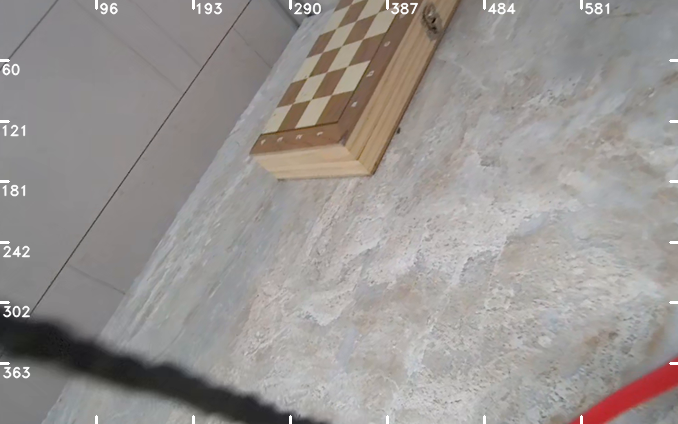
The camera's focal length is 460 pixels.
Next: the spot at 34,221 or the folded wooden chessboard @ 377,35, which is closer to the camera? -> folded wooden chessboard @ 377,35
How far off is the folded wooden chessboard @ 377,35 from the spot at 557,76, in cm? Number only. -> 15.0
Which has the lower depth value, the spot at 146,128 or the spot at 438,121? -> spot at 438,121
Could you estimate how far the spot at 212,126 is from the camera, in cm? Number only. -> 61.8
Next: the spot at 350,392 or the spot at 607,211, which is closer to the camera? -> spot at 607,211
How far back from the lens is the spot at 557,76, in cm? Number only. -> 25.3
